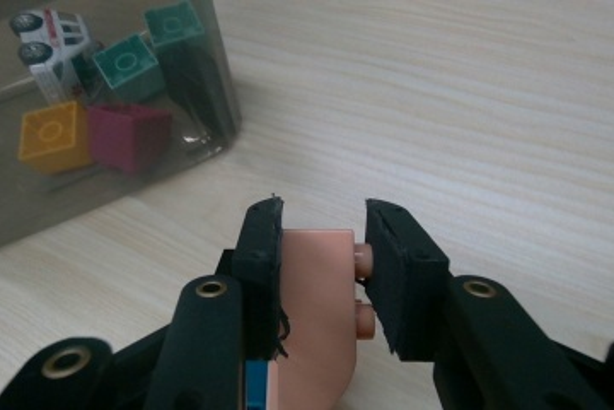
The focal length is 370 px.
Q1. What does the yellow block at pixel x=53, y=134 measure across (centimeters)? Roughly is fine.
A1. I'd say 4 centimeters.

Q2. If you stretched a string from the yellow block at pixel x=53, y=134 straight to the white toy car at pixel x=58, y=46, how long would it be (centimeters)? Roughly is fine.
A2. They're about 5 centimeters apart.

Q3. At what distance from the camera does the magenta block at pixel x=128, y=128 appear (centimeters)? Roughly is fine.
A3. Somewhere near 20 centimeters.

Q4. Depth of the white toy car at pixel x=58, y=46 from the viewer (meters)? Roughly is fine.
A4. Somewhere near 0.21 meters.

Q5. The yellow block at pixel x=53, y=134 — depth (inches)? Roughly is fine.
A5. The yellow block at pixel x=53, y=134 sits about 8 inches away.

